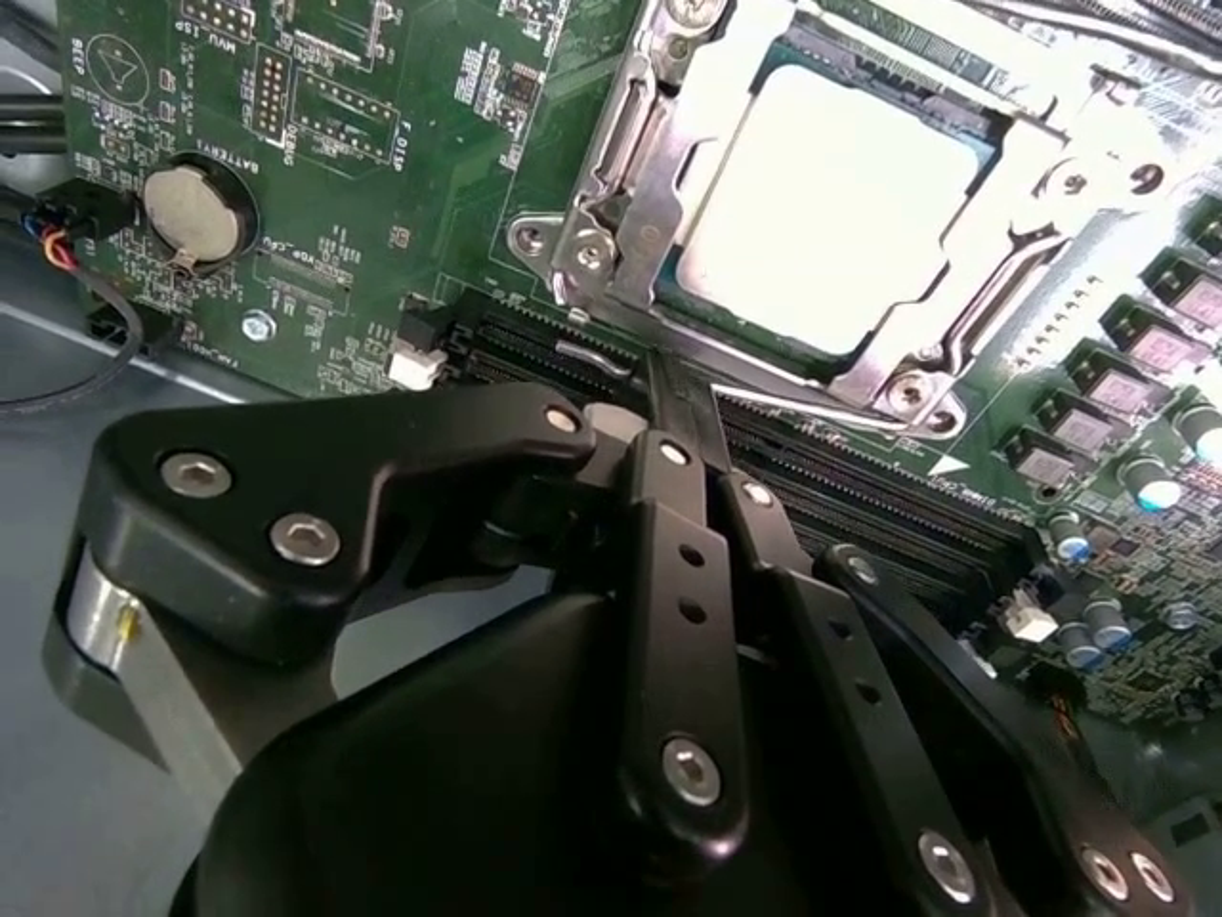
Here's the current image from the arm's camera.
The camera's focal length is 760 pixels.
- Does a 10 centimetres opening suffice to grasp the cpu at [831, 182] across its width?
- Yes.
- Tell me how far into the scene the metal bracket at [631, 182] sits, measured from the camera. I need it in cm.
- 13.7 centimetres.
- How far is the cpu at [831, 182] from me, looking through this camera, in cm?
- 12.9 centimetres.
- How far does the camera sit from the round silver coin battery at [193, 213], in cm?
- 15.3 centimetres.
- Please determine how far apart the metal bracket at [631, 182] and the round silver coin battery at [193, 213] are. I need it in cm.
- 9.1 centimetres.
